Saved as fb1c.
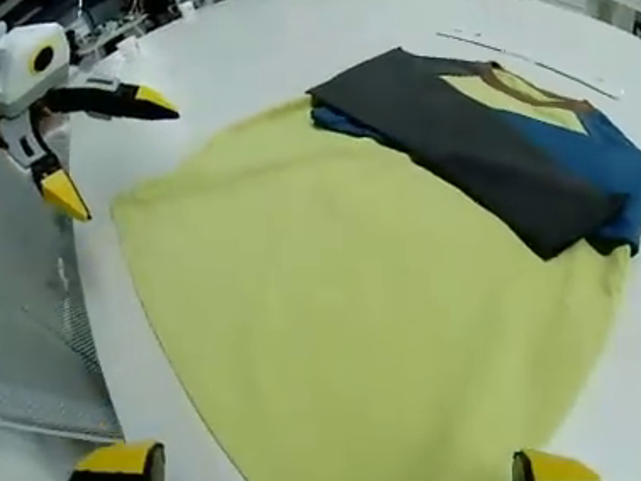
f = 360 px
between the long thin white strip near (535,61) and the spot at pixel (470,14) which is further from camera That would be the spot at pixel (470,14).
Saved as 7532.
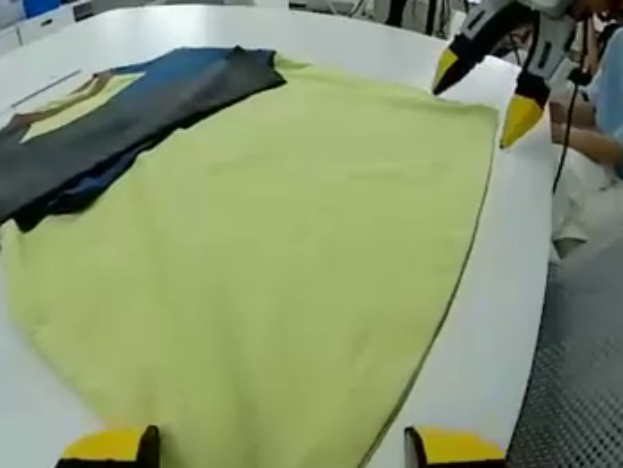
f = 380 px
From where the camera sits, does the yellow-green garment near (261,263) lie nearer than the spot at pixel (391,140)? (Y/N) Y
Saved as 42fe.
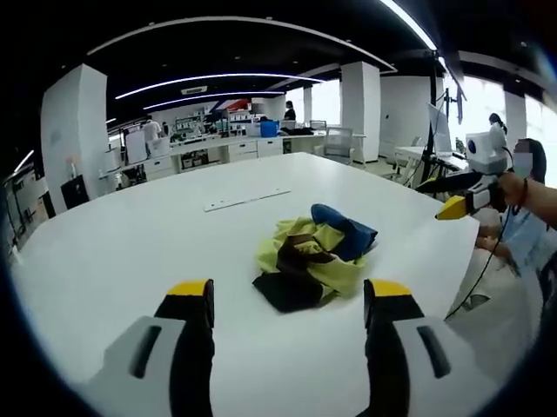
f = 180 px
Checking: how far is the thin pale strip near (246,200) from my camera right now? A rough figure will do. It's roughly 0.57 m from the lens.
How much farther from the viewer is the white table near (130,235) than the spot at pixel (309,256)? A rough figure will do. by 0.12 m
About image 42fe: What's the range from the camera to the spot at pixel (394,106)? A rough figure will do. Around 3.90 m.
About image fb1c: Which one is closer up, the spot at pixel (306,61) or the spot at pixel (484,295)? The spot at pixel (484,295), it seems.
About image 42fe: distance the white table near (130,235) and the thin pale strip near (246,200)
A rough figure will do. They're about 0.39 m apart.
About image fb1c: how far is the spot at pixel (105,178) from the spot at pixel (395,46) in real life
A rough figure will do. 0.42 m
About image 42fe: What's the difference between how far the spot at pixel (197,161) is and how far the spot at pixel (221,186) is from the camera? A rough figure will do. 3.65 m farther.
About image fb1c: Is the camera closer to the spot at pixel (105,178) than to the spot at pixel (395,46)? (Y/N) Y
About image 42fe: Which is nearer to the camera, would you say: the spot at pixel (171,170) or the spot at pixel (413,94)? The spot at pixel (171,170) is nearer.
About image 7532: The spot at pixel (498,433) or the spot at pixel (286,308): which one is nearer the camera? Closer: the spot at pixel (498,433)
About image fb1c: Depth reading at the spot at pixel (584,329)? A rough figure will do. Roughly 0.15 m from the viewpoint.
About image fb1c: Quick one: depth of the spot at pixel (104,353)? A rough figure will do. 0.20 m or so.
